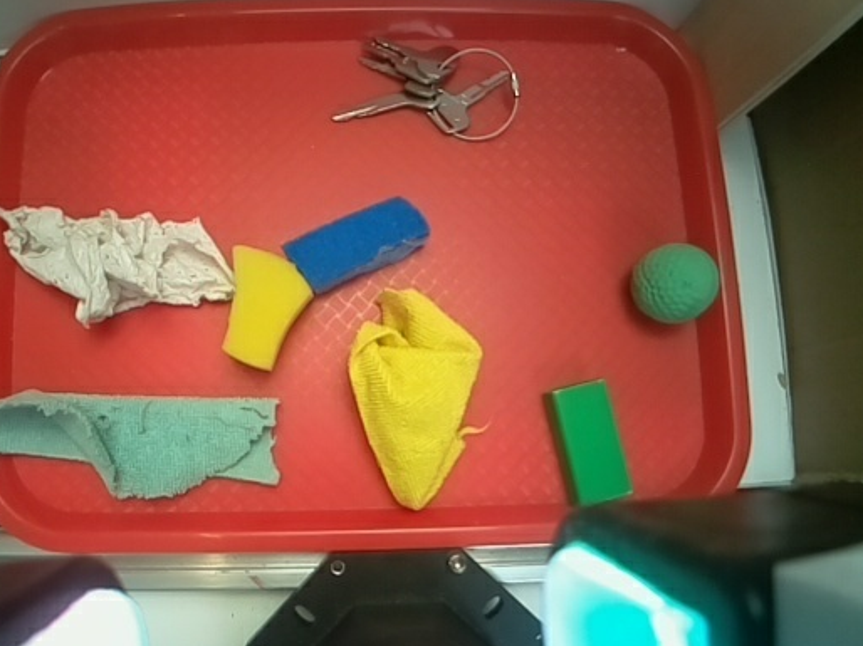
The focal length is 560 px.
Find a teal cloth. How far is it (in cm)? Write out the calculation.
Pixel: (128, 442)
Edges: (114, 495), (117, 396)
Apparent size = sqrt((117 - 114)**2 + (495 - 396)**2) = 99 px
Actual size ~ 5.1 cm
Depth = focal length * actual size / apparent size = 560 * 5.1 / 99 = 28.8 cm
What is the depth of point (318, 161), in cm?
30.4
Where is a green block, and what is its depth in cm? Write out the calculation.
Pixel: (588, 442)
Edges: (557, 451), (619, 436)
Apparent size = sqrt((619 - 557)**2 + (451 - 436)**2) = 64 px
Actual size ~ 3.4 cm
Depth = focal length * actual size / apparent size = 560 * 3.4 / 64 = 29.8 cm
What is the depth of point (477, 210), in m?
0.304
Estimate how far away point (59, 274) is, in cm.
28.7
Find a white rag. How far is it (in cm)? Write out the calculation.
Pixel: (111, 257)
Edges: (107, 317), (113, 211)
Apparent size = sqrt((113 - 107)**2 + (317 - 211)**2) = 106 px
Actual size ~ 5.8 cm
Depth = focal length * actual size / apparent size = 560 * 5.8 / 106 = 30.6 cm
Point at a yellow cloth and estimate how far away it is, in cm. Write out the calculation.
Pixel: (417, 393)
Edges: (413, 289), (418, 509)
Apparent size = sqrt((418 - 413)**2 + (509 - 289)**2) = 220 px
Actual size ~ 10.8 cm
Depth = focal length * actual size / apparent size = 560 * 10.8 / 220 = 27.5 cm
